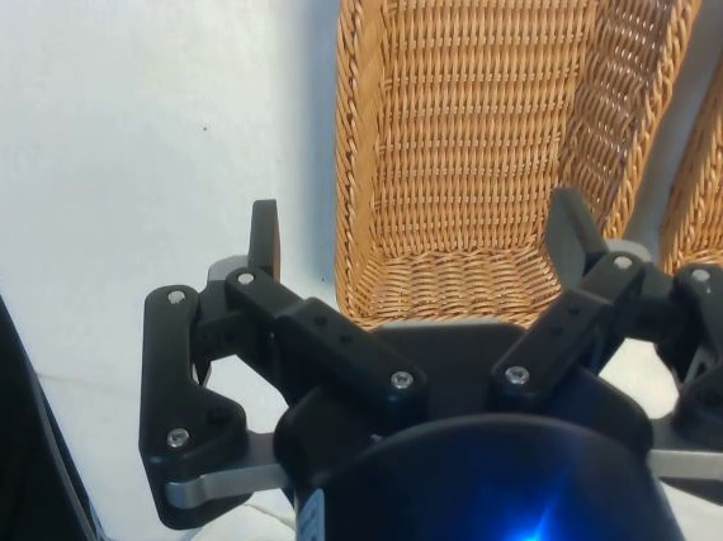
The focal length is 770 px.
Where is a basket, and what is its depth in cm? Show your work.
Pixel: (478, 104)
Endpoints: (336, 163), (643, 163)
Size in the image = 643 - 336 = 307 px
True size ≈ 19.7 cm
Depth = focal length × true size / size in the image = 770 × 19.7 / 307 = 49.4 cm
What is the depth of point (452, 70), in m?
0.499
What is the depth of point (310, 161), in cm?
55.6
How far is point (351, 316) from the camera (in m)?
0.577
